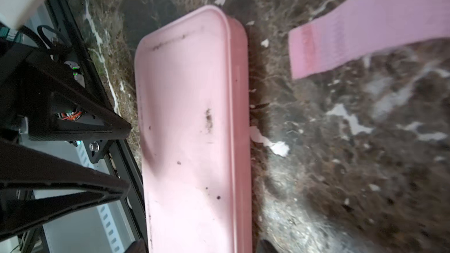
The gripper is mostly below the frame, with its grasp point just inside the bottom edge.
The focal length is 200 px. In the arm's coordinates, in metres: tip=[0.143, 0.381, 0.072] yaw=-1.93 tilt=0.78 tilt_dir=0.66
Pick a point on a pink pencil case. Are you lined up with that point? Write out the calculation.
Pink pencil case: at (194, 155)
Spot straight below the gripper: (226, 226)
Offset right in the picture ≈ -0.023 m
Offset up in the picture ≈ 0.037 m
Picture right, in the arm's axes = (cos(yaw), sin(yaw)) = (cos(-1.93), sin(-1.93)) = (-0.352, -0.936)
Picture up, in the arm's axes = (-sin(yaw), cos(yaw)) = (0.936, -0.352)
Move = offset right × picture right + offset up × picture up = -0.023 × (-0.352, -0.936) + 0.037 × (0.936, -0.352) = (0.043, 0.009) m
Target = tip + move = (0.143, 0.381) + (0.043, 0.009) = (0.186, 0.390) m
Distance to move = √(0.043² + 0.009²) = 0.044 m
Lined up (within 0.02 m)? 0.044 ≥ 0.02, so no
